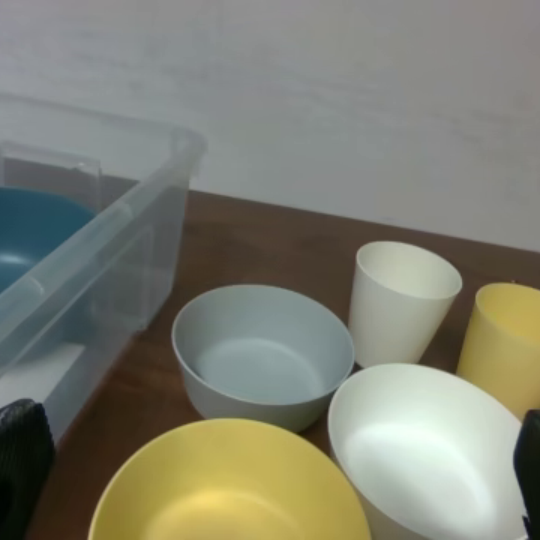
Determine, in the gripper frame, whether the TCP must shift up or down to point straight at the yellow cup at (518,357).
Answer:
down
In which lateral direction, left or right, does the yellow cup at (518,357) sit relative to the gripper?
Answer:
right
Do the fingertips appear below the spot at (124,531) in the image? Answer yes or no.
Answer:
No.
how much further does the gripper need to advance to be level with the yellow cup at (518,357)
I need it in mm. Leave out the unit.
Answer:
178
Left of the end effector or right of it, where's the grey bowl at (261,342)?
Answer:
left
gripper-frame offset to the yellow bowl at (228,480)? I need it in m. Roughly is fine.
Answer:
0.03 left, 0.14 down, 0.12 forward
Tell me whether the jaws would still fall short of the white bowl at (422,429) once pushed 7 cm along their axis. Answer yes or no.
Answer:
Yes.
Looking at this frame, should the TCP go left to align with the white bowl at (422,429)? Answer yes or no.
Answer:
No.
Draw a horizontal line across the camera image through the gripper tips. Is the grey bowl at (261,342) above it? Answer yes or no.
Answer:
Yes.
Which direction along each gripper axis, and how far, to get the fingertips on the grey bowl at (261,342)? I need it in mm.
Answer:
13 left, 140 down, 250 forward
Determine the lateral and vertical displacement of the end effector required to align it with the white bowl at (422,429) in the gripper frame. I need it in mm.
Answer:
95 right, 158 down
